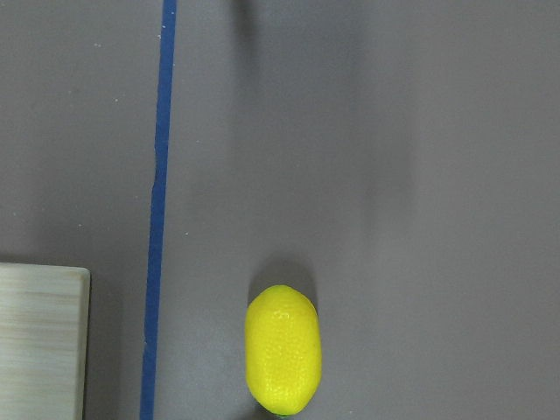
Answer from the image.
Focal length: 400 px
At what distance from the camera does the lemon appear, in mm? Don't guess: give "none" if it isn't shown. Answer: Approx. 258 mm.
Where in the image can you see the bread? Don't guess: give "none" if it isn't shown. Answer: none
